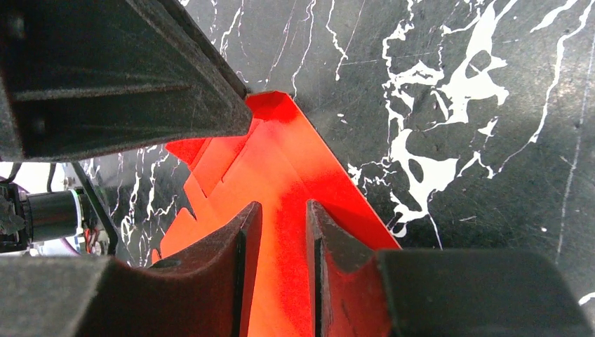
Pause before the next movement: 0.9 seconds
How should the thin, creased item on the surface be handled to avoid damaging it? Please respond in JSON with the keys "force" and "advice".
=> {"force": "light", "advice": "Hold it gently by an edge and avoid crushing it or adding new creases."}
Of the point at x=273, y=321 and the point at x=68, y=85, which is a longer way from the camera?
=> I think the point at x=273, y=321.
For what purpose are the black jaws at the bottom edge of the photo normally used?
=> Gripping and holding objects
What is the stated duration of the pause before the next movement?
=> 0.9 seconds
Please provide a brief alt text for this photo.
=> Red folded item on a black, white-veined surface
